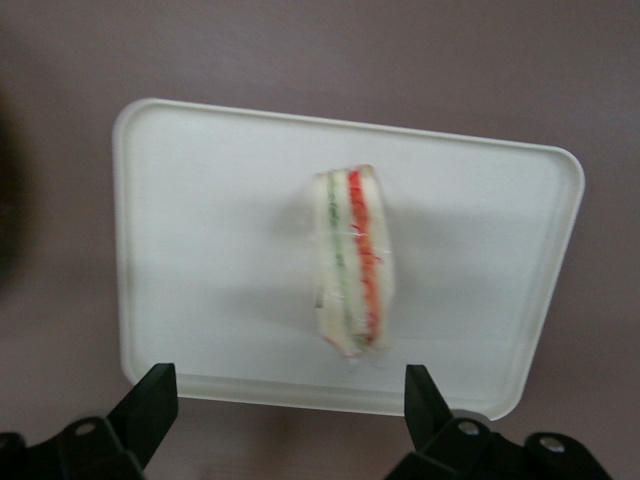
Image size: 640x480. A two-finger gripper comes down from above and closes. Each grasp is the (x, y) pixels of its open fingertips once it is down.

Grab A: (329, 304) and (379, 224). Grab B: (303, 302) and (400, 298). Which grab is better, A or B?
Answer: B

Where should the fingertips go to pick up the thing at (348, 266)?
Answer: [[306, 268], [400, 263]]

